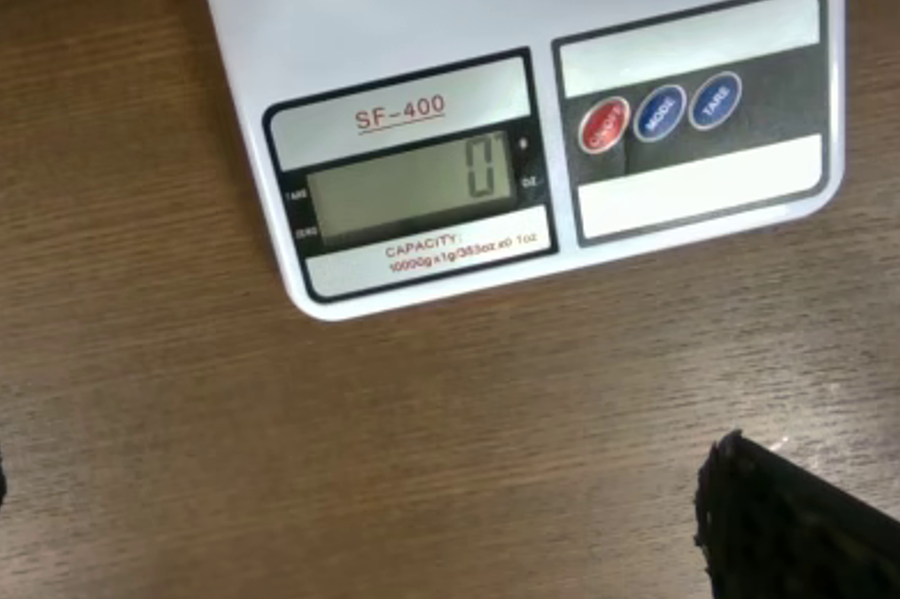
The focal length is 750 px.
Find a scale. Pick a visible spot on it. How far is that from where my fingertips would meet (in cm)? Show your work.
Where the fingertips would meet: pixel (357, 471), depth ~ 9.5 cm
Scale: pixel (522, 47), depth ~ 18.3 cm
Ahead = object depth - fingertip depth = 18.3 - 9.5 = 8.8 cm
Right of the fingertips ~ 3.9 cm
Down from the fingertips ~ -7.3 cm
Distance = sqrt(ahead**2 + right**2 + down**2) = sqrt(8.8**2 + 3.9**2 + (-7.3)**2) = 12.1 cm
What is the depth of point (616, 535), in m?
0.235
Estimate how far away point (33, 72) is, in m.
0.206
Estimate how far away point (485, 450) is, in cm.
22.9
